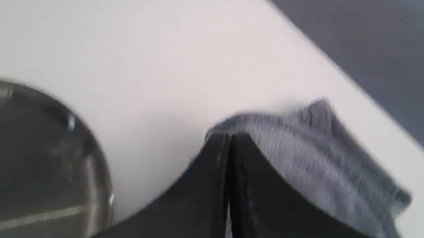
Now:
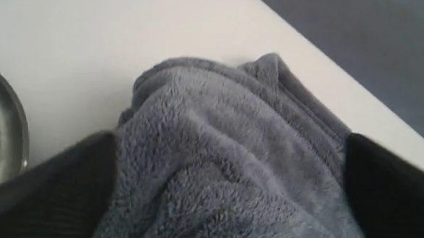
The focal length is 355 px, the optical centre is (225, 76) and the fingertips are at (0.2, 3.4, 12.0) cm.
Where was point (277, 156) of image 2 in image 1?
[341, 215]
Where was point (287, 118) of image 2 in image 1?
[348, 176]
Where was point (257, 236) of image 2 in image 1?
out of view
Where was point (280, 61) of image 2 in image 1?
[331, 110]
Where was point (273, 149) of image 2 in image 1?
[338, 208]
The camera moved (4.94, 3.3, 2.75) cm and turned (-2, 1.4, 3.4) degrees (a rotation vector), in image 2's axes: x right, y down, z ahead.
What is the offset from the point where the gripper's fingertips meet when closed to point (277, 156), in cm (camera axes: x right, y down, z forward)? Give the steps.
Match in image 1: (341, 215)
Lens distortion: small
Corrected for the turn = (341, 215) rotated by (2, -1.4, -3.4) degrees = (338, 193)
Parallax in x = 338 - 277 = 61 px
Pixels from centre = 338 - 225 = 113 px
Depth = (focal length × move right - pixels from centre × move ahead) / parallax = (355 × 4.94 - 113 × 2.75) / 61 = (1753.7 - 310.75) / 61 = 1442.95 / 61 = 23.7 cm
Right of the camera = (x - centre x) × depth / focal length = (277 - 225) × 23.7 / 355 = 3.5 cm
Down from the camera = (y - centre y) × depth / focal length = (156 - 76) × 23.7 / 355 = 5.3 cm
Offset = (right, down, depth) - fingertips = (3.5, 5.3, 23.7) - (0.2, 3.4, 12.0) = (3.3, 1.9, 11.7) cm
Between the fingers? no
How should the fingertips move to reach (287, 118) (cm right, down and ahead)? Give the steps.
Match in image 1: (348, 176)
Lens distortion: small
Corrected for the turn = (348, 176) rotated by (2, -1.4, -3.4) degrees = (343, 155)
Parallax in x = 343 - 287 = 56 px
Pixels from centre = 343 - 225 = 118 px
Depth = (focal length × move right - pixels from centre × move ahead) / parallax = (355 × 4.94 - 118 × 2.75) / 56 = (1753.7 - 324.5) / 56 = 1429.2 / 56 = 25.5 cm
Right of the camera = (x - centre x) × depth / focal length = (287 - 225) × 25.5 / 355 = 4.5 cm
Down from the camera = (y - centre y) × depth / focal length = (118 - 76) × 25.5 / 355 = 3.0 cm
Offset = (right, down, depth) - fingertips = (4.5, 3.0, 25.5) - (0.2, 3.4, 12.0) = (4.3, -0.4, 13.5) cm
Between the fingers? no
